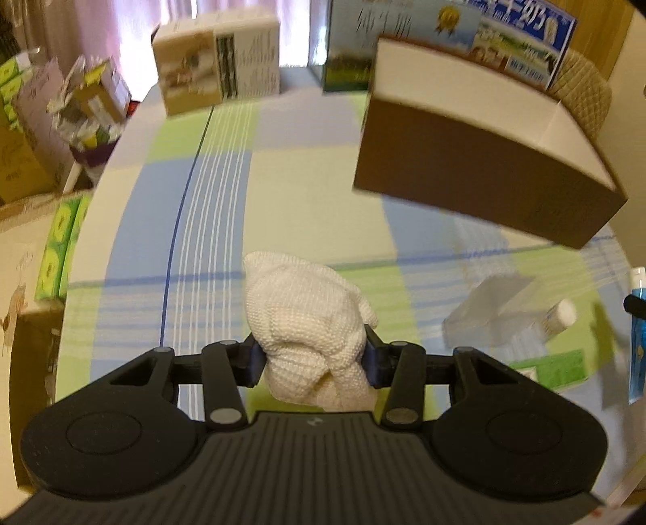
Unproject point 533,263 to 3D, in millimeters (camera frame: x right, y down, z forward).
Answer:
(264, 8, 295)

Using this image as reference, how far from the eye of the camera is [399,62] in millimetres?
395

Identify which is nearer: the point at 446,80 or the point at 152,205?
the point at 152,205

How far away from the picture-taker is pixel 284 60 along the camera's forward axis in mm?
1233

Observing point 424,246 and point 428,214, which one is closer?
point 424,246

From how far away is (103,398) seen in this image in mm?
55

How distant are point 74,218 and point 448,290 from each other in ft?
2.37

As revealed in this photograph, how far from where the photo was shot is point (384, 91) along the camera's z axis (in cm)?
44.7

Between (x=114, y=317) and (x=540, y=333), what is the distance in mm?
425

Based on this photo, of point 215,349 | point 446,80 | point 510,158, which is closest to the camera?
point 215,349

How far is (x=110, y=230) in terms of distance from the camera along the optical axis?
0.937ft

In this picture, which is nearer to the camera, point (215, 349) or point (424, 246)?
point (215, 349)

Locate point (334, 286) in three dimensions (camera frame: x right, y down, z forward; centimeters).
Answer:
(0.9, 1.4, 14.6)

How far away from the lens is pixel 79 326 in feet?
0.74

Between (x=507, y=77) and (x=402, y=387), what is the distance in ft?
1.71

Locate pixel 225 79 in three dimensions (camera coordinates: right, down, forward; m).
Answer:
(-0.135, -0.265, 0.381)

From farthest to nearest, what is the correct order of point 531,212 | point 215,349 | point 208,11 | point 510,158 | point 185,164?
point 208,11
point 185,164
point 531,212
point 510,158
point 215,349

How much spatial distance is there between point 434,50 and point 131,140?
48.5cm

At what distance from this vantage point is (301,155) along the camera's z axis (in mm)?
361

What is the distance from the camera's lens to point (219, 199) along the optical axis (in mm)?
316

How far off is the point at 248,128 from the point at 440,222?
11.11 inches

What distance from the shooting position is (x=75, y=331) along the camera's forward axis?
22.2 cm

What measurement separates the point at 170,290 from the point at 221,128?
0.25 meters
